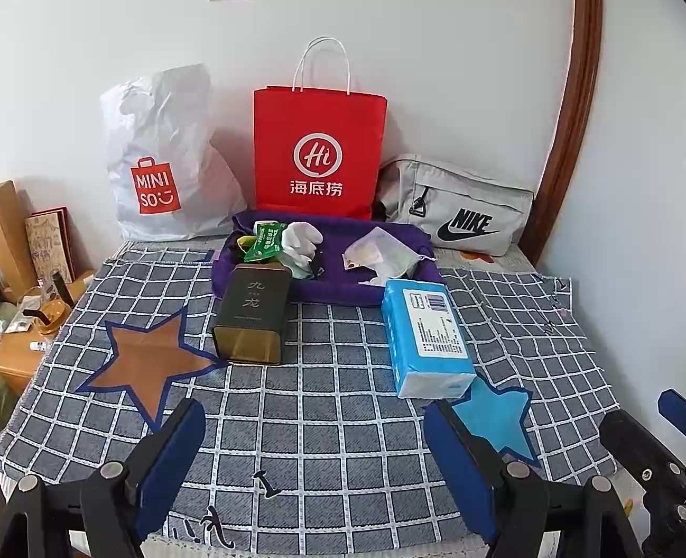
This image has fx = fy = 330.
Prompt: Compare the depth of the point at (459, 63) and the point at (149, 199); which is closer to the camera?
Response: The point at (149, 199).

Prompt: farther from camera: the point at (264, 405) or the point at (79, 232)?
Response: The point at (79, 232).

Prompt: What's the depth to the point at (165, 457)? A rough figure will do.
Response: 0.07 m.

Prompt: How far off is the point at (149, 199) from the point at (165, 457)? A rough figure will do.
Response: 0.53 m.

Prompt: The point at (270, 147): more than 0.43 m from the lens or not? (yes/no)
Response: Yes.

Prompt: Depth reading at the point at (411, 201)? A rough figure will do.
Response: 0.64 m.

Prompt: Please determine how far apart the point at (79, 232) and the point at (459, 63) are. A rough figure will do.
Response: 1.04 m.

